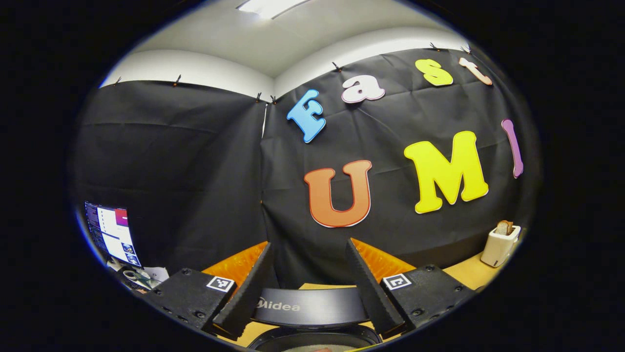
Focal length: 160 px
For the point at (232, 202) versus the point at (384, 267), the deeper object is the point at (232, 202).
The estimated depth of the point at (284, 73) from the camera is 119 cm.
Comparing the point at (307, 61) and the point at (337, 110), the more distant object is the point at (307, 61).
Seen from the camera, the point at (190, 252) lies at a depth of 47 cm.
Relative to the camera, the point at (230, 202) sits at a depth of 68 cm.
A straight line from the point at (230, 202) to the point at (307, 61) would be 141 cm long.
The distance separating the point at (384, 267) and the point at (337, 110) is roughly 76 cm.
